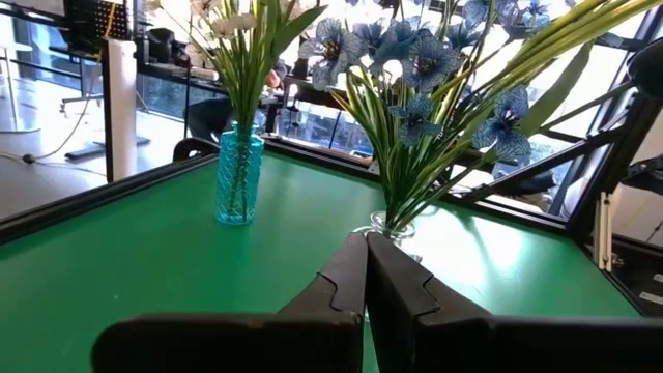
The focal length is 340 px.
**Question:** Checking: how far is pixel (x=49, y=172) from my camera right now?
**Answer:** Approximately 2.278 meters.

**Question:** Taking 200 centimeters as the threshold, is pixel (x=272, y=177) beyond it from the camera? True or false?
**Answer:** False.

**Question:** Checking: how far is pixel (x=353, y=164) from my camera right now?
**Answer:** Approximately 0.814 meters.

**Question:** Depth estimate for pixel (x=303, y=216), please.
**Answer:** Approximately 0.544 meters.

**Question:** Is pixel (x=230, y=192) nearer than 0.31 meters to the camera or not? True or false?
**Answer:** False.

